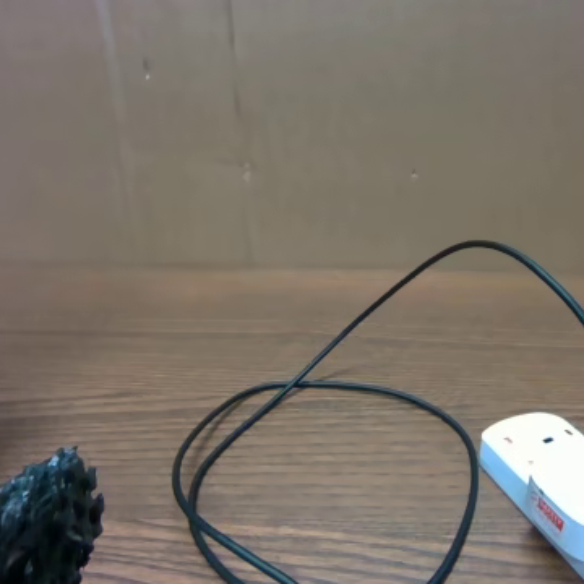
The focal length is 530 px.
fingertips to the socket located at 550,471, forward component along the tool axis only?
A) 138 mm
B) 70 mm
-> A) 138 mm
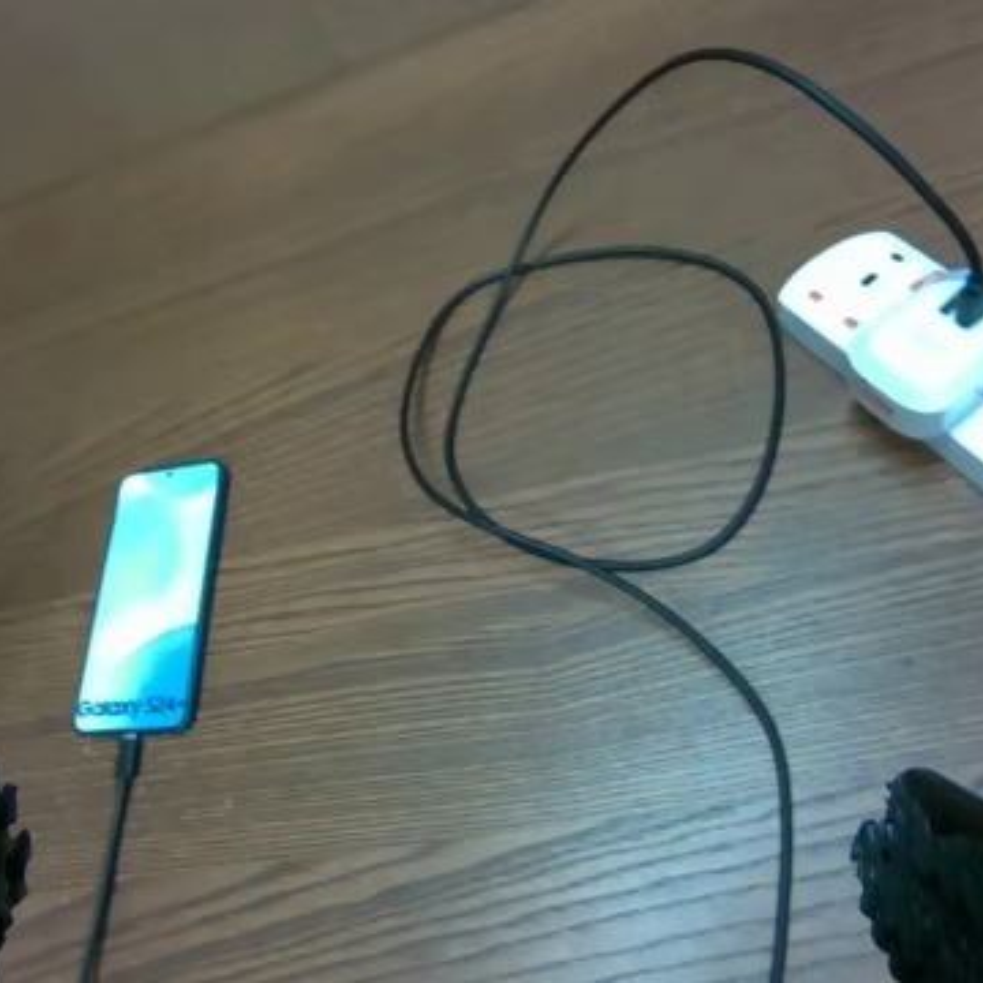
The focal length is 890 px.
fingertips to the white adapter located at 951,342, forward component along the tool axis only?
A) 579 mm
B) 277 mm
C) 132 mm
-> B) 277 mm
